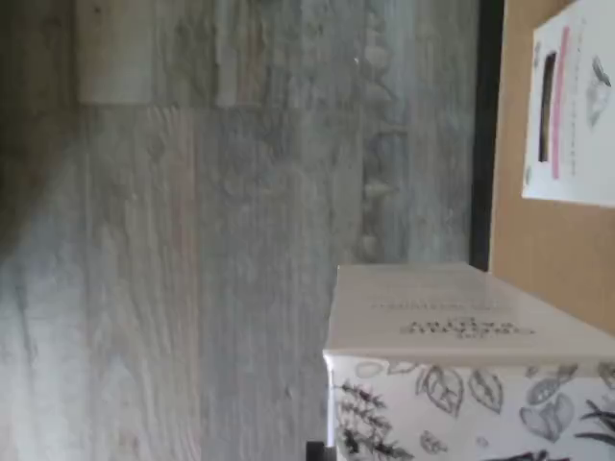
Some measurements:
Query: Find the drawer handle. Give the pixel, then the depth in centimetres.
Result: Not visible
